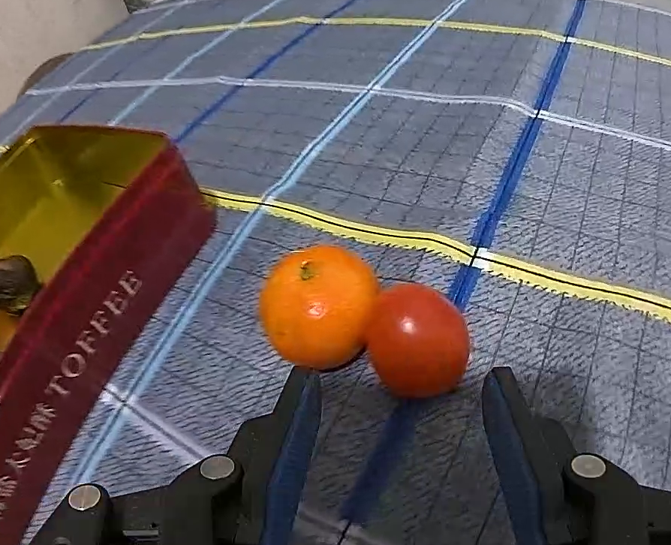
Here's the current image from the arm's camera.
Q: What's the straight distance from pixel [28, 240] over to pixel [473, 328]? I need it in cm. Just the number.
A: 27.7
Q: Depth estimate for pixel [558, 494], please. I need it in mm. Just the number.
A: 69
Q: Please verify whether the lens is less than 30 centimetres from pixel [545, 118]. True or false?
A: True
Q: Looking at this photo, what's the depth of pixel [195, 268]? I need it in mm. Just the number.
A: 203
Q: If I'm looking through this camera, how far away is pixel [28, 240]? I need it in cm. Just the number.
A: 25.7
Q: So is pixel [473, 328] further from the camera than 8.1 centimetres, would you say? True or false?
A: True
